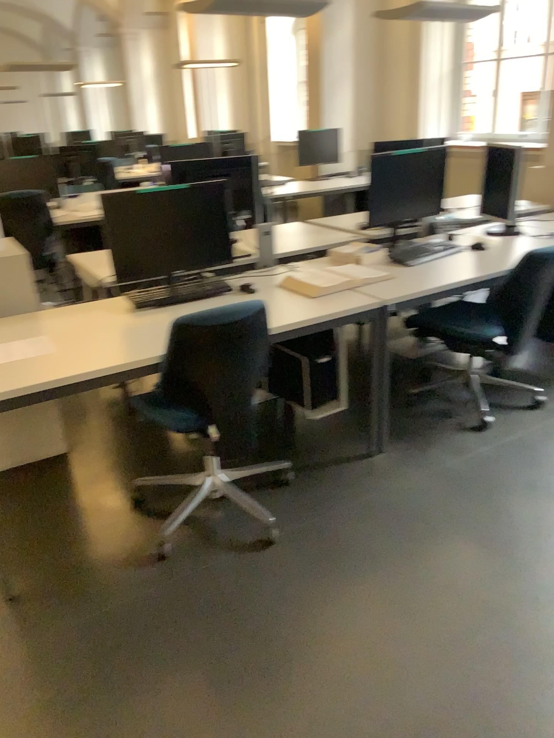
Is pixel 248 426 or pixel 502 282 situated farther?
pixel 502 282

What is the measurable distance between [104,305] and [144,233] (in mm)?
353

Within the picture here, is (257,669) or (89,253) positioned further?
(89,253)

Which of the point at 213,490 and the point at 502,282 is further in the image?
the point at 502,282

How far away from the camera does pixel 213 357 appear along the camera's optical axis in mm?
2020

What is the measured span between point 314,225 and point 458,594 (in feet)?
8.64

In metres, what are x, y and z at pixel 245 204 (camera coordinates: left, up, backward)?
(0.18, 0.90, -3.55)

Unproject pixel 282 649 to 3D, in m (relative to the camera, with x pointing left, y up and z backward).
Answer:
(-0.02, -0.84, -1.80)

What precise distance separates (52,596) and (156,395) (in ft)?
2.44

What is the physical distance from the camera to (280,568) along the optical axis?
6.94 feet

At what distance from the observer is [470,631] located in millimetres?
1828

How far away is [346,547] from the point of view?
2.19 metres

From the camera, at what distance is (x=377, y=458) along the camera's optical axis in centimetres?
274

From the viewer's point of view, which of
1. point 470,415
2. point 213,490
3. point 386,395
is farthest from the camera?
point 386,395

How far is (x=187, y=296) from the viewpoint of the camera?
2709 millimetres

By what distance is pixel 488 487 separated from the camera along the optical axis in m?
2.50

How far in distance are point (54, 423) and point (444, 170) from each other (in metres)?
2.35

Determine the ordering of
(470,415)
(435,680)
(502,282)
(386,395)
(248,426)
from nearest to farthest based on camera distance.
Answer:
(435,680), (248,426), (502,282), (470,415), (386,395)

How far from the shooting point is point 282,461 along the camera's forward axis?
254cm

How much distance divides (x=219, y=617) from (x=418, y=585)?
651 mm

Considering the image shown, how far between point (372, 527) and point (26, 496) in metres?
1.44

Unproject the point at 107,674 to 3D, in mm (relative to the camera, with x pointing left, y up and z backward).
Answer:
(478, -887, -1740)

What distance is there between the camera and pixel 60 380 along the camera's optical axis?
6.14ft
